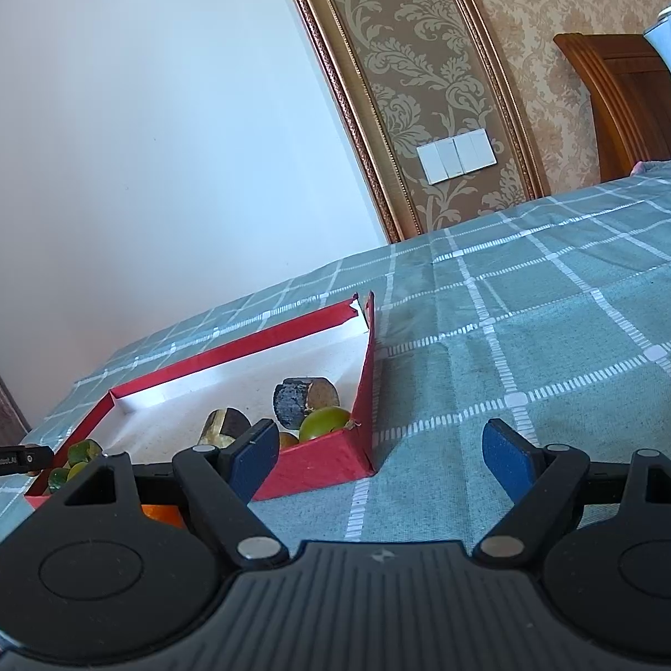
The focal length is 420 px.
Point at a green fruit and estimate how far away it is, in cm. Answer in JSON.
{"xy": [322, 421], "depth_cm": 21.9}
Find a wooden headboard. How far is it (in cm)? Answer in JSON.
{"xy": [629, 84], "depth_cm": 83.0}
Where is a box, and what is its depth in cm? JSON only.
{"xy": [153, 416], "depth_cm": 37.2}
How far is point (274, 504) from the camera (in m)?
0.21
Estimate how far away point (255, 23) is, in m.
0.76
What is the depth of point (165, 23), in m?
0.71
